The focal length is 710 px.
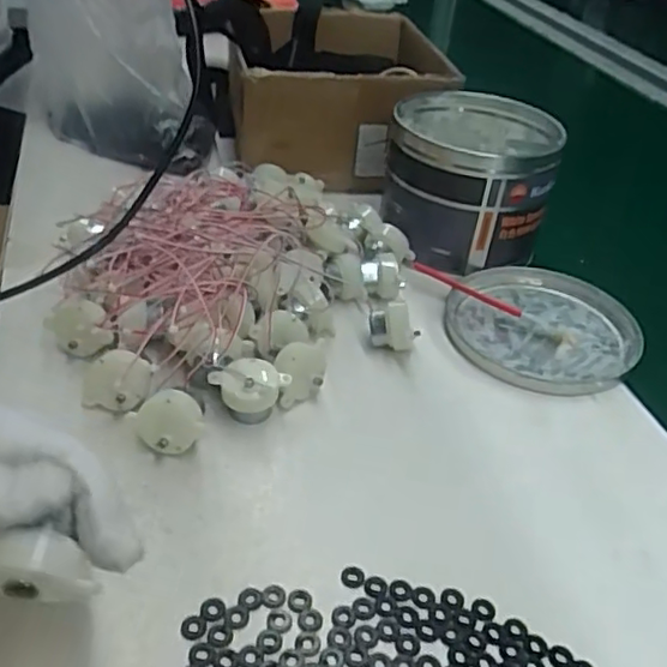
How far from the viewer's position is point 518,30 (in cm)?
125.1

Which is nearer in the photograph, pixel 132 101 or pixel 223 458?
pixel 223 458

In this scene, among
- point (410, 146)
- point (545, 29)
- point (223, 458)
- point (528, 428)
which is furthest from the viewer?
point (545, 29)

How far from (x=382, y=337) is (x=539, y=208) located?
0.163 m

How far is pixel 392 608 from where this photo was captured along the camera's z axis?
314mm

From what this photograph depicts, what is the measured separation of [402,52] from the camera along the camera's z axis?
0.691 metres

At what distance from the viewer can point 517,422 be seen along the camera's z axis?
41.9 centimetres

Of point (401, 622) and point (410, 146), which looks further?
point (410, 146)

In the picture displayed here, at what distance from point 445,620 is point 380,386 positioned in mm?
158

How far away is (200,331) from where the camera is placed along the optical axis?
0.417 meters

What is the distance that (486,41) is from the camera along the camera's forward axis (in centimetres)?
133.8

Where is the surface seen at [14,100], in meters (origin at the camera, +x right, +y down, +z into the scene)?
(-0.309, -0.227, 0.687)

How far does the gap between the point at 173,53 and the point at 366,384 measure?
0.382 m

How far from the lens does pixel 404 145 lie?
19.78 inches

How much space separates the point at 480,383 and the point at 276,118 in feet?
0.960

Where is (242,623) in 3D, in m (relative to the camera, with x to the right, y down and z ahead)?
(-0.039, 0.124, 0.302)

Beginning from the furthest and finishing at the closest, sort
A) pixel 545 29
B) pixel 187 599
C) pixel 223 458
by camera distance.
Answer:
pixel 545 29
pixel 223 458
pixel 187 599

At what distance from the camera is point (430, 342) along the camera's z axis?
0.471 meters

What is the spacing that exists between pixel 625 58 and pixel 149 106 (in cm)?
81.0

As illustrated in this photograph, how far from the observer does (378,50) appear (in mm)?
708

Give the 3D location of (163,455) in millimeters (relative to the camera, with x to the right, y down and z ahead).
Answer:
(-89, 64, 371)

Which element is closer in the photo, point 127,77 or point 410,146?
point 410,146

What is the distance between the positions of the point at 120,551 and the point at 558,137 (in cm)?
43.9
